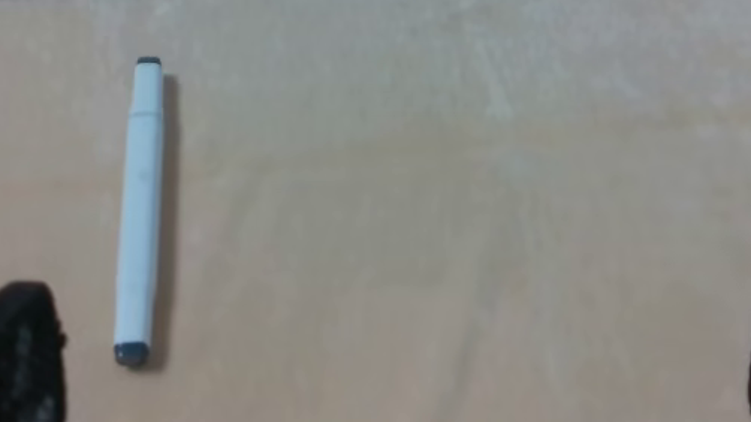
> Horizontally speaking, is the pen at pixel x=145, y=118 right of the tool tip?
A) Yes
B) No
B)
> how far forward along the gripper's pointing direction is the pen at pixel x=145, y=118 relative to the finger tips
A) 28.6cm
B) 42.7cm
A)
